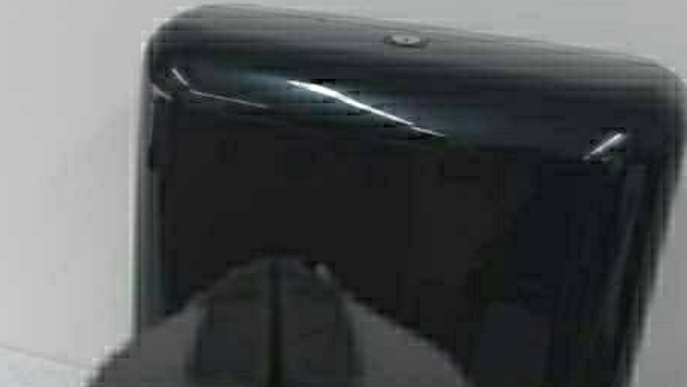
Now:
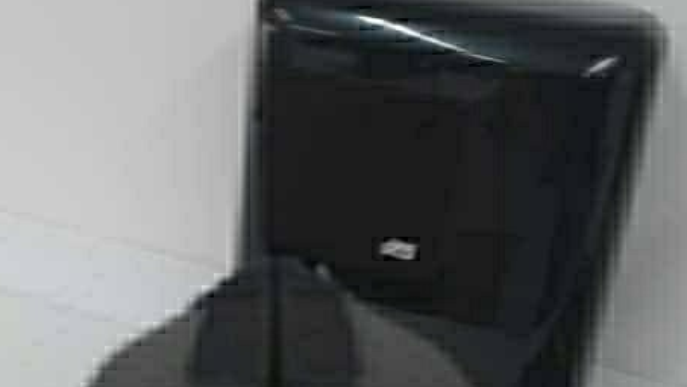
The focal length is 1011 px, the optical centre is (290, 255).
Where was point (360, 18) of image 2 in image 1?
[280, 82]
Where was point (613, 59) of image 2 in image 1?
[624, 136]
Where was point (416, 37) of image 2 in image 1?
[358, 108]
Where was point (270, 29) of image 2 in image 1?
[160, 95]
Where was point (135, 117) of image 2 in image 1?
[13, 197]
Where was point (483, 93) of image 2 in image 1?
[448, 182]
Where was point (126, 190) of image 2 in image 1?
[6, 285]
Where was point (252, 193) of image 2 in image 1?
[146, 310]
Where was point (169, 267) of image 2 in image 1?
[62, 379]
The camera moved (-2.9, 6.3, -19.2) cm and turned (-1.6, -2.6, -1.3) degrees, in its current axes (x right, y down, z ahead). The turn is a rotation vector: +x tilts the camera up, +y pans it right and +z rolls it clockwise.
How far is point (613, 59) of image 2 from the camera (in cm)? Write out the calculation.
In image 1: (624, 136)
Lens distortion: small
Corrected for the turn = (624, 136) rotated by (1.6, 2.6, 1.3) degrees = (680, 113)
Disparity in x = 680 - 613 = 67 px
Pixels from centre = 680 - 290 = 390 px
Depth = (focal length * move right - pixels from centre * move ahead) / disparity = (1011 * (-2.9) - 390 * (-19.2)) / 67 = (-2931.9 - (-7488)) / 67 = 4556.1 / 67 = 68.0 cm
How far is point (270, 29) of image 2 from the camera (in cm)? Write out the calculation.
In image 1: (160, 95)
Lens distortion: small
Corrected for the turn = (160, 95) rotated by (1.6, 2.6, 1.3) degrees = (210, 64)
Disparity in x = 210 - 270 = -60 px
Pixels from centre = 210 - 290 = -80 px
Depth = (focal length * move right - pixels from centre * move ahead) / disparity = (1011 * (-2.9) - (-80) * (-19.2)) / (-60) = (-2931.9 - 1536) / (-60) = -4467.9 / (-60) = 74.5 cm
